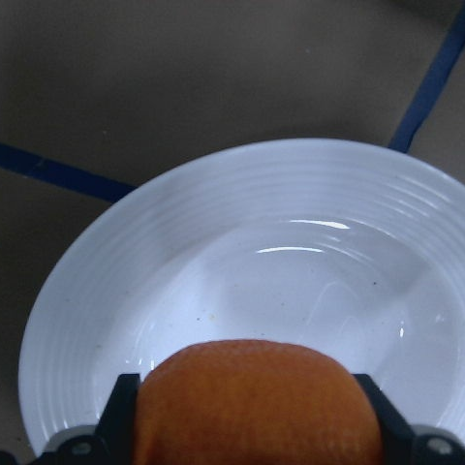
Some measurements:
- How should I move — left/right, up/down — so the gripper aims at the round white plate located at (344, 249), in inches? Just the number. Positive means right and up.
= (+1.8, +1.9)
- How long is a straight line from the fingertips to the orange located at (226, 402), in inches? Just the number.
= 1.1
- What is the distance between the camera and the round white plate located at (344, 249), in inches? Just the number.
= 7.4
